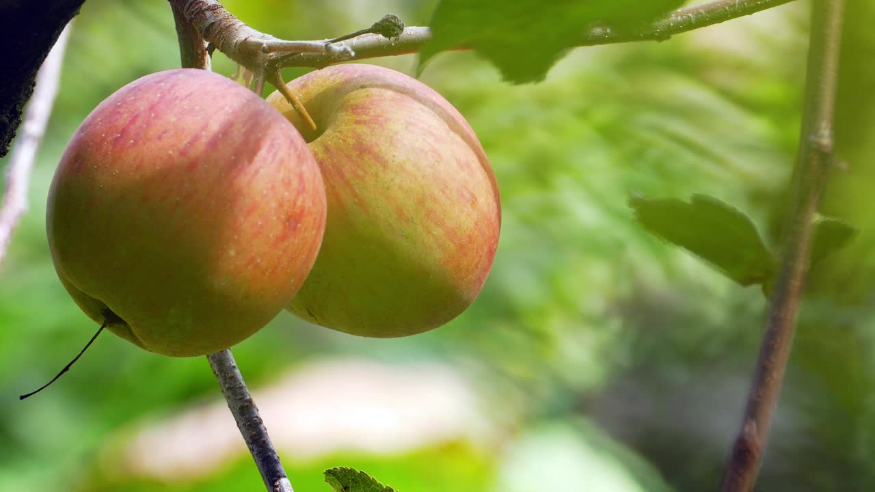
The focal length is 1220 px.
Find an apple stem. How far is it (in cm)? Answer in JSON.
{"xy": [292, 99], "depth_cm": 34.7}
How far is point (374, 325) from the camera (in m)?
0.35
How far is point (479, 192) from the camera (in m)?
0.35
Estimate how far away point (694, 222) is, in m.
0.28
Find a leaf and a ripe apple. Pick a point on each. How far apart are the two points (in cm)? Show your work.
Leaf: pixel (709, 234), depth ≈ 28.0 cm
Ripe apple: pixel (186, 214), depth ≈ 30.1 cm
Gap across the image ≈ 12.5 cm
Depth gap = 30.1 − 28.0 = 2.1 cm
Straight-line distance = √(gap across the image² + depth gap²) = √(12.5² + 2.1²) = 12.7 cm
